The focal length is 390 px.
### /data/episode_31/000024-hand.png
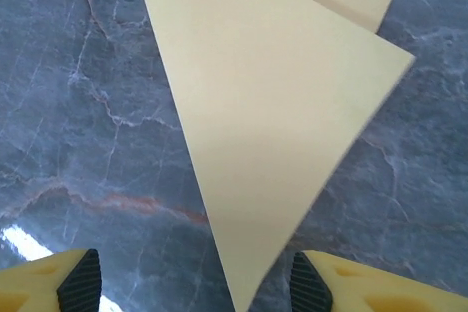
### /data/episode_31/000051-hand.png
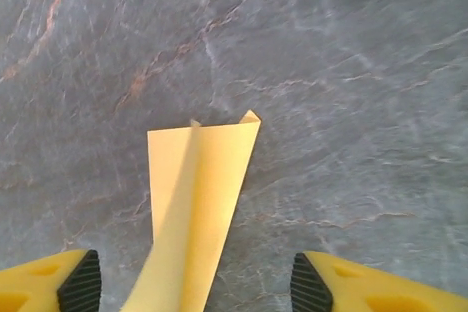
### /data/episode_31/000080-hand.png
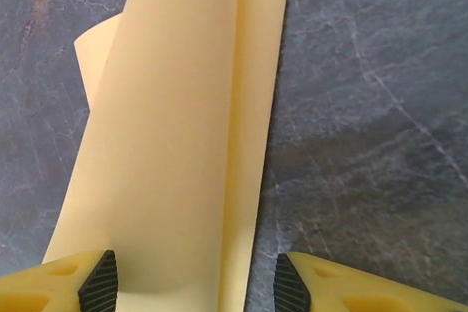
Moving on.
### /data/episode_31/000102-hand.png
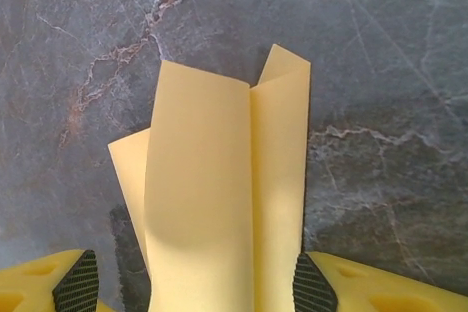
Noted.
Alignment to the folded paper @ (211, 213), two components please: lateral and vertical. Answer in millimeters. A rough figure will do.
Right 4 mm; up 12 mm
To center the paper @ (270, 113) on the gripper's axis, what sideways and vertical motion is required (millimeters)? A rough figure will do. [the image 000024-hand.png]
Right 25 mm; up 17 mm
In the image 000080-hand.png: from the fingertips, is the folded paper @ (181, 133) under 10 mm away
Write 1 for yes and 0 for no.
0
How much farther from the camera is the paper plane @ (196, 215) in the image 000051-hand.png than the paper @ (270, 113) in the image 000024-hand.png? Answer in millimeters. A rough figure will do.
98 mm
